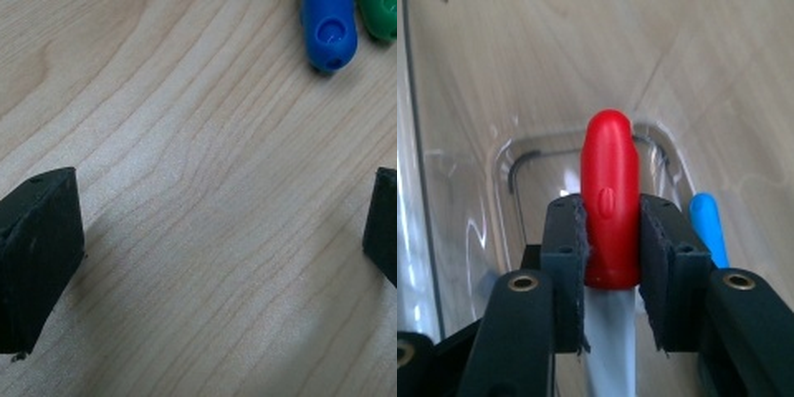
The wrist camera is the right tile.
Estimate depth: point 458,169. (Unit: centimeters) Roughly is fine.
Around 21cm
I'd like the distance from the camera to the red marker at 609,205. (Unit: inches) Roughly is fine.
Around 4in
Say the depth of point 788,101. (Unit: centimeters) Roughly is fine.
Around 27cm
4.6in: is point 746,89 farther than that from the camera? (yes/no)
Yes
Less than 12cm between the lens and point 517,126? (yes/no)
No
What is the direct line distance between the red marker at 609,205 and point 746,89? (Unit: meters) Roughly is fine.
Around 0.22m
